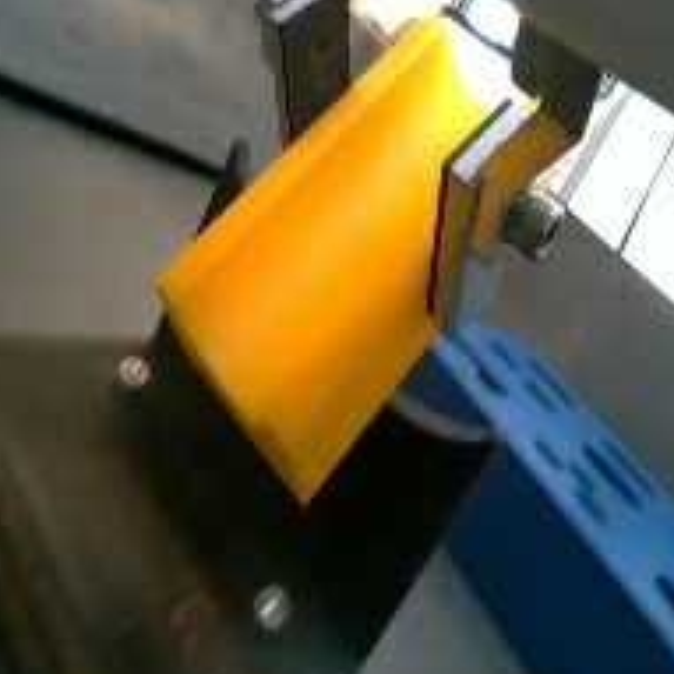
**Question:** Estimate the camera's range to point (x=79, y=142). (in centimeters) Reply in plain English.
**Answer:** About 31.9 cm from the camera.

**Question:** Is point (x=361, y=502) farther from the camera than point (x=538, y=647)?
**Answer:** No.

**Question:** How far is point (x=220, y=273) from me, looking through this camera in centimeters? Reply in plain English.
**Answer:** 12.5 cm, roughly.

**Question:** How far is point (x=344, y=633) from me, looking through this camera in centimeters? Reply in plain English.
**Answer:** It's about 16.7 cm away.

**Question:** What distance is point (x=132, y=499) from the camera at in centimeters? Reply in plain English.
**Answer:** 15.5 cm or so.

